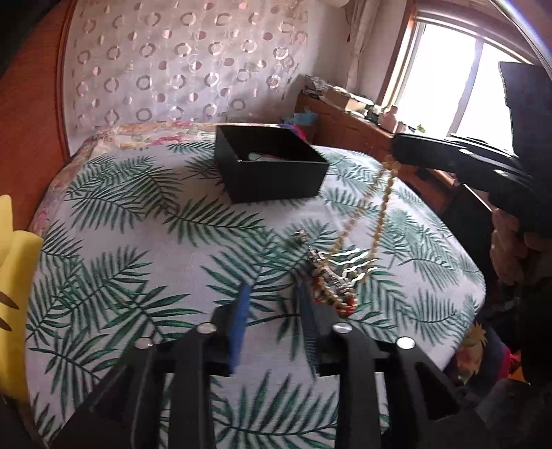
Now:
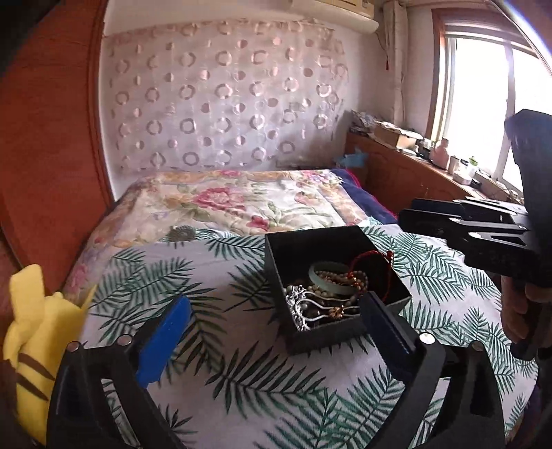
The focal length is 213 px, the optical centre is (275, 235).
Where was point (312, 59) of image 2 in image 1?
[274, 25]
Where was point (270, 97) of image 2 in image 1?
[227, 57]
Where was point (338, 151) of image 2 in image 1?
[288, 111]
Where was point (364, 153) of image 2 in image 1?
[313, 113]
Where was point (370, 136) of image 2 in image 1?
[321, 98]
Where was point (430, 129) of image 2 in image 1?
[382, 97]
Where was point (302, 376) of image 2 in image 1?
[243, 216]
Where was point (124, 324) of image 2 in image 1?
[95, 199]
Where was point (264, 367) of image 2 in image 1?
[211, 210]
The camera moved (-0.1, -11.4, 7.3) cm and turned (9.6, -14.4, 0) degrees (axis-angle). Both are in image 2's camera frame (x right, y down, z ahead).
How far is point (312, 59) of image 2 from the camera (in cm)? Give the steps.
Match in image 1: (274, 25)
Lens distortion: too large to triangulate
Depth by eye ~ 146.9 cm
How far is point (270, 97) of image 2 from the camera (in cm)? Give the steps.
Match in image 1: (227, 57)
Lens distortion: too large to triangulate
Depth by eye ~ 165.8 cm
